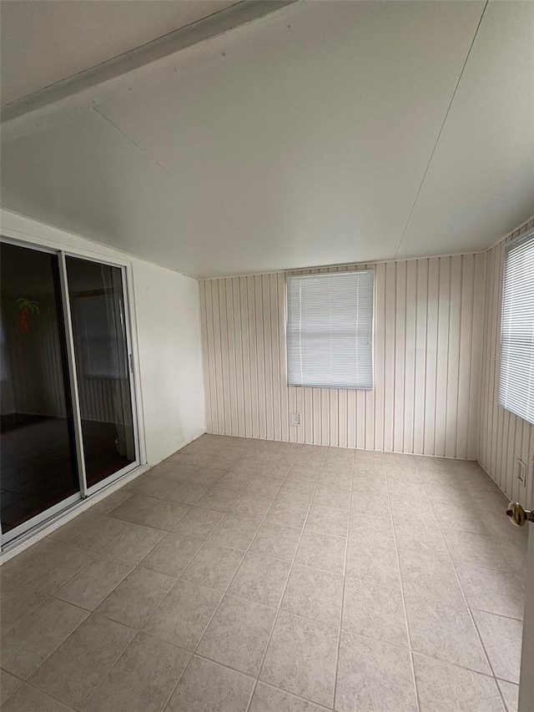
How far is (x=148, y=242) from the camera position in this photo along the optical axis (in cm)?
238

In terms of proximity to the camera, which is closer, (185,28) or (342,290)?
(185,28)

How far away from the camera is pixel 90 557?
178cm

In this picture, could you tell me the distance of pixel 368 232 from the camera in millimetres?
2209

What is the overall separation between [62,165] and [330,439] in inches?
136

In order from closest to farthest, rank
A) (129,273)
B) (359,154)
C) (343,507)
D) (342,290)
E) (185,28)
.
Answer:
(185,28)
(359,154)
(343,507)
(129,273)
(342,290)

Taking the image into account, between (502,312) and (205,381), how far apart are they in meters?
3.58

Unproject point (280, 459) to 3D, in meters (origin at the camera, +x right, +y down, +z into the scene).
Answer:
(0.16, 1.24, 3.13)

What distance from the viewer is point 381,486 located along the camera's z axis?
254 centimetres

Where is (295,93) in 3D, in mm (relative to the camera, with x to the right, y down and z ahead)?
(98, -895, 890)

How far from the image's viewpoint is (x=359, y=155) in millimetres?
1225

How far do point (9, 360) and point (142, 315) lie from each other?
3.79 ft

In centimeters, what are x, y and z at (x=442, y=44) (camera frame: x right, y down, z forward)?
(50, -88, 74)

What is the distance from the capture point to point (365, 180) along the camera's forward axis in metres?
1.44

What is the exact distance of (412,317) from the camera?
3.01 m

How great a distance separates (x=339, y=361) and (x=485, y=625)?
2398 millimetres

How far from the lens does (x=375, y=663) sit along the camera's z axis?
1168 mm

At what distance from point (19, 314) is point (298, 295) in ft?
9.04

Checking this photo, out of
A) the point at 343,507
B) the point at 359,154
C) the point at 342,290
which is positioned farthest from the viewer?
the point at 342,290

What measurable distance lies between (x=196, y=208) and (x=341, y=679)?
2.55 meters

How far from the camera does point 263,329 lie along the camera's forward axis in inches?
142

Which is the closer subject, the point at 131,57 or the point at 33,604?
the point at 131,57

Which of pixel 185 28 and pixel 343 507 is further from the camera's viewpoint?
pixel 343 507
